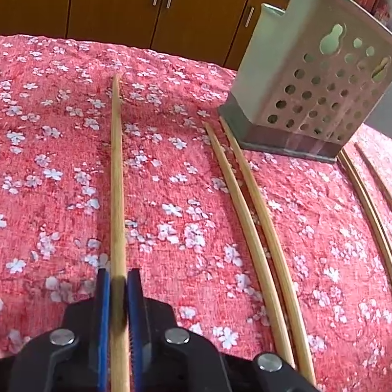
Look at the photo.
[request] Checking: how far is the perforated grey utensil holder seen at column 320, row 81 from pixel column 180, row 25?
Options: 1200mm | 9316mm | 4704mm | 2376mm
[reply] 1200mm
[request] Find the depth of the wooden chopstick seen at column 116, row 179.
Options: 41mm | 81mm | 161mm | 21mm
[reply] 161mm
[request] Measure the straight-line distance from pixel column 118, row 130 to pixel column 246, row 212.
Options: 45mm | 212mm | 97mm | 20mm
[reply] 97mm
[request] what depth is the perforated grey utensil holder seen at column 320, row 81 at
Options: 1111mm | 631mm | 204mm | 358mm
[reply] 204mm
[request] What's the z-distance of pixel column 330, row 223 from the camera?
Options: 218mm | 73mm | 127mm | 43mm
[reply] 218mm
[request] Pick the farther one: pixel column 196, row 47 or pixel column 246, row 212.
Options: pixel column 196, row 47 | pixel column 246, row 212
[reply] pixel column 196, row 47
